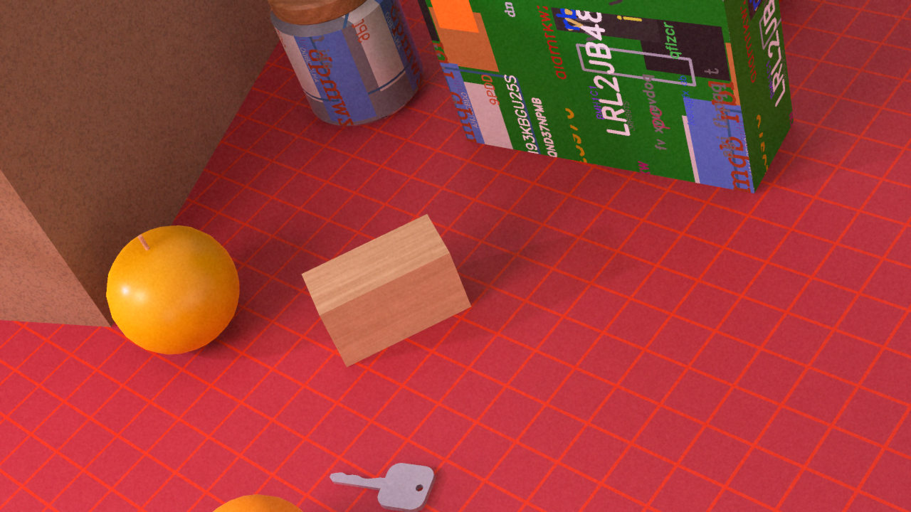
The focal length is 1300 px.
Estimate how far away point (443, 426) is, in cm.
67.3
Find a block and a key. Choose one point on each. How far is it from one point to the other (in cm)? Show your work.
Block: at (386, 290), depth ≈ 69.6 cm
Key: at (396, 486), depth ≈ 65.0 cm
Offset across the image ≈ 9.7 cm
Depth offset = 69.6 − 65.0 = 4.6 cm
Total distance = √(offset across the image² + depth offset²) = √(9.7² + 4.6²) = 10.7 cm
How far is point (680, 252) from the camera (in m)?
0.711
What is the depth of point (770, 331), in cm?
65.7
